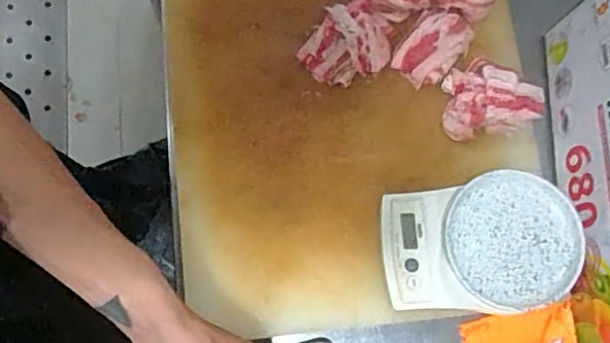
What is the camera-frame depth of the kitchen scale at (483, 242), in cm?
58.3
